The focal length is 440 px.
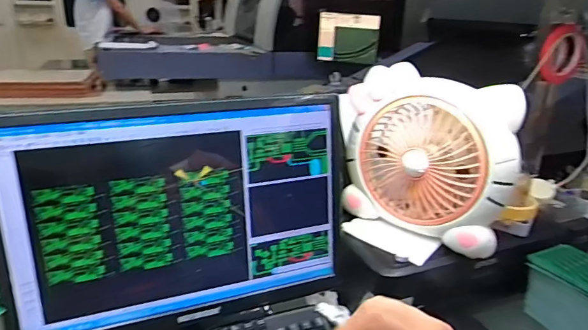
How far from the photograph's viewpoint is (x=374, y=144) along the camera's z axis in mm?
707

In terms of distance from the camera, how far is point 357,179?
0.740m

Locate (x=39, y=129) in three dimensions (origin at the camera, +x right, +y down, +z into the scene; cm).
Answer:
(-28.3, -4.0, 49.0)

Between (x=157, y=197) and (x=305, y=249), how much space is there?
0.735 feet

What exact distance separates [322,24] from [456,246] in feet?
6.602

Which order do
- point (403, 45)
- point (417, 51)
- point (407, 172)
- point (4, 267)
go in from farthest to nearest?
point (403, 45) > point (417, 51) > point (407, 172) > point (4, 267)

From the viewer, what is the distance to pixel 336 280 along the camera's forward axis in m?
0.667

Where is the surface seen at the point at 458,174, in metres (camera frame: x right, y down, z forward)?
(0.232, 0.014, 0.621)

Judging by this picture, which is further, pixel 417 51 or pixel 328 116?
pixel 417 51

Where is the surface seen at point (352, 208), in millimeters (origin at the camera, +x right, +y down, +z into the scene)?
(100, 74, 748)

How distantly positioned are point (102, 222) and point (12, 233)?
0.093 meters

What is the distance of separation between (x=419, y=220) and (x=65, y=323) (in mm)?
502

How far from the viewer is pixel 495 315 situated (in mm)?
725

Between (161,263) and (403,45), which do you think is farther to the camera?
(403,45)

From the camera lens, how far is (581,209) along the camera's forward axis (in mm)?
861

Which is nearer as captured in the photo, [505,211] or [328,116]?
[328,116]

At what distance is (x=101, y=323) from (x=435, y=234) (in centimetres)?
48.3

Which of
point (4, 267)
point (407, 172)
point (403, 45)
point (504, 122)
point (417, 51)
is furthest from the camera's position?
point (403, 45)

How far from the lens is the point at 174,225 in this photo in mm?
567

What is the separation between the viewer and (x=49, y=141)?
1.629 ft

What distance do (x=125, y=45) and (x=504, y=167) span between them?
2.505 meters

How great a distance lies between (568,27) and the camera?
0.822 metres

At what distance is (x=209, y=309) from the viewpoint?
0.603 metres
